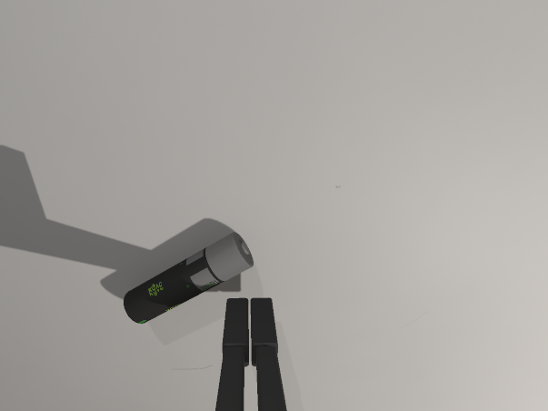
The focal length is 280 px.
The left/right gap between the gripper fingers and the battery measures 2.8 cm left.
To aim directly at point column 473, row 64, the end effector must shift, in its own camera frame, up.
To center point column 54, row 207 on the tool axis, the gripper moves 9.1 cm left and 4.6 cm up.
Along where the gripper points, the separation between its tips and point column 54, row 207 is 1.6 cm.
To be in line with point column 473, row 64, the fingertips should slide 8.4 cm right.
